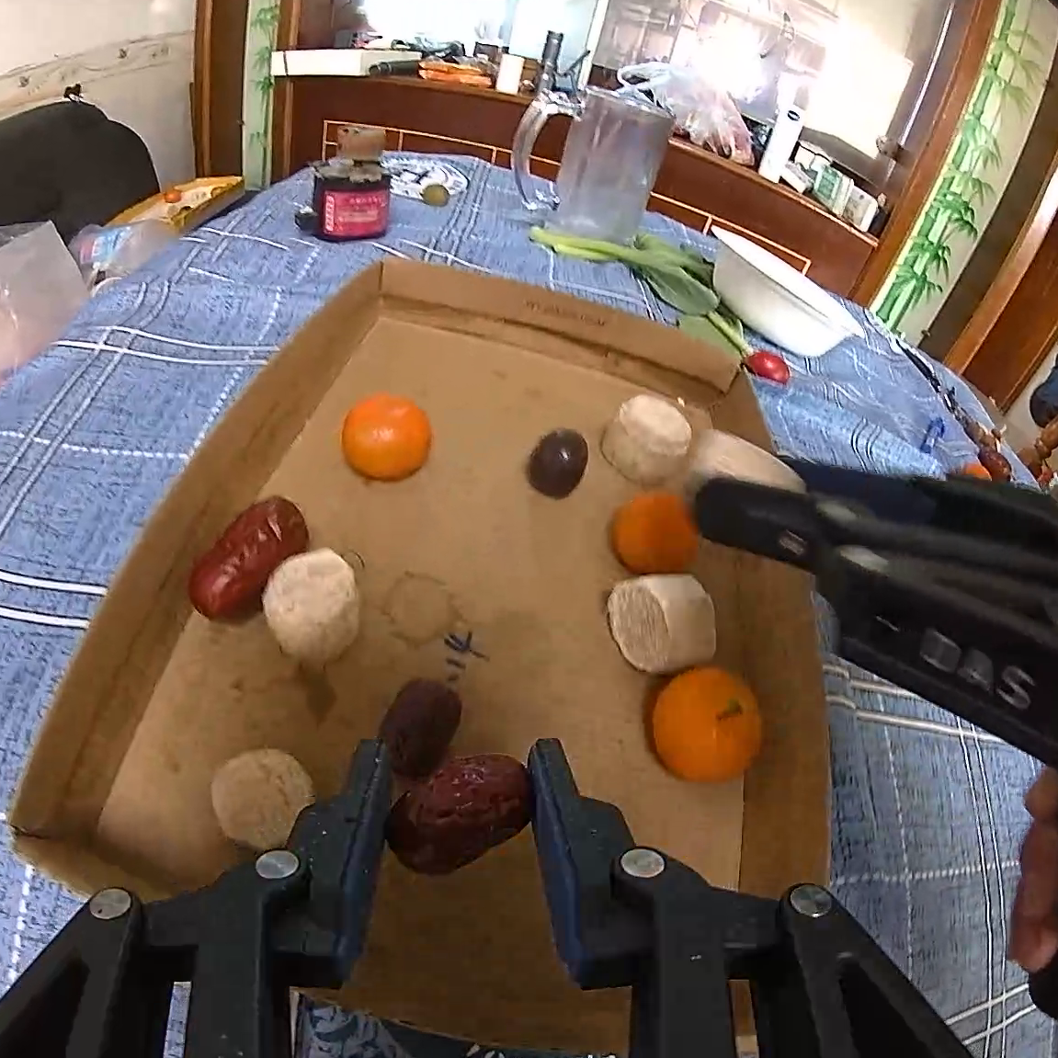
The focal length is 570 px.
Input: What's the camera depth reading for the beige chunk near (260, 790)? Reply in plain English.
Output: The camera is separated from the beige chunk near (260, 790) by 129 millimeters.
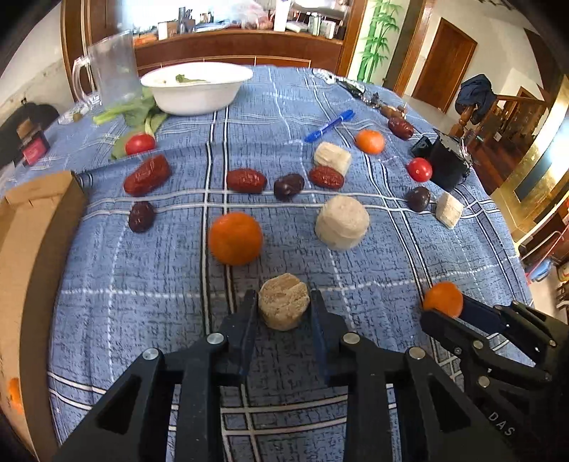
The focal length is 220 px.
Input: What's the camera depth reading for the beige round cake near (283, 297)? Reply in plain English.
Output: The camera is separated from the beige round cake near (283, 297) by 112 millimeters.
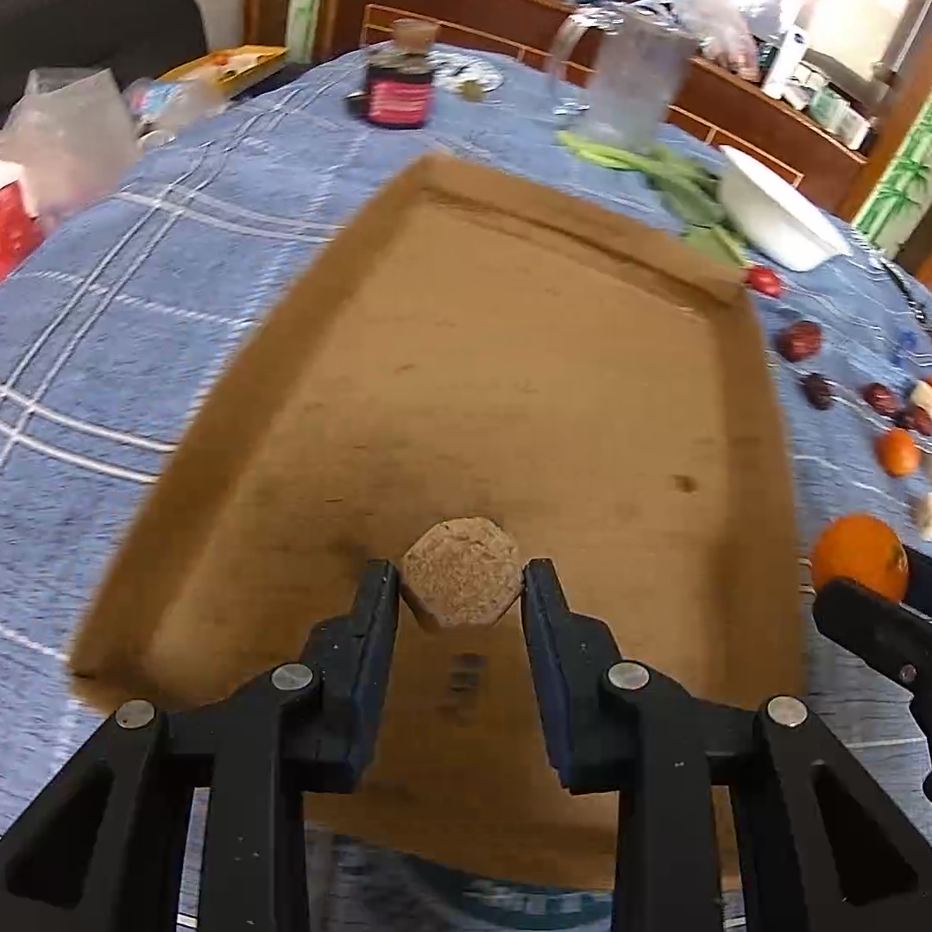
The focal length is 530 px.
Input: What's the camera depth reading for the cardboard tray near (498, 347)? Reply in plain English.
Output: The camera is separated from the cardboard tray near (498, 347) by 239 millimeters.
